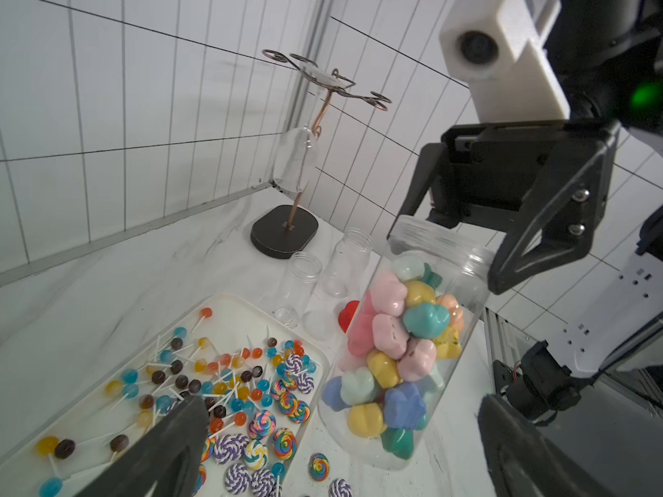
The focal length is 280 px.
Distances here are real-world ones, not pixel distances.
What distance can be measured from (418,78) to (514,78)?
0.59 meters

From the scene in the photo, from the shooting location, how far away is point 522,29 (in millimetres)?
133

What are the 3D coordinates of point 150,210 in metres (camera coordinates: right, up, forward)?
(-0.343, 0.067, 0.539)

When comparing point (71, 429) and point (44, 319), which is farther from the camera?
point (44, 319)

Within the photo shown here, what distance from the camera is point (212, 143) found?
1.951 ft

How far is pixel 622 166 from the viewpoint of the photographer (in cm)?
57.3

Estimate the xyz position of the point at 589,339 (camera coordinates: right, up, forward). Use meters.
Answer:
(0.397, -0.131, 0.420)

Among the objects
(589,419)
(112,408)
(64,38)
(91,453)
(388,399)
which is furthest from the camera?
(589,419)

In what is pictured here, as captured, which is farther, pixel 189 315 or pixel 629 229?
pixel 629 229

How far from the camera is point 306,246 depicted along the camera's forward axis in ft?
2.22

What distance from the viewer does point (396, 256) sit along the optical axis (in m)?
0.16

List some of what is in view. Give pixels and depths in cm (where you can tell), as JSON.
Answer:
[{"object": "white tray", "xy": [68, 421], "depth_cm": 27.9}, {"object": "clear jar", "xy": [399, 365]}]

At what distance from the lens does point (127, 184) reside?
18.60 inches

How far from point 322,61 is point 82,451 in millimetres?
815

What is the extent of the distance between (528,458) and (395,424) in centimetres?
8.7

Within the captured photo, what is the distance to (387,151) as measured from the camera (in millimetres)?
752

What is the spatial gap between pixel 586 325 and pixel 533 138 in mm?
425

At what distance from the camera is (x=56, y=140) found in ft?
1.18
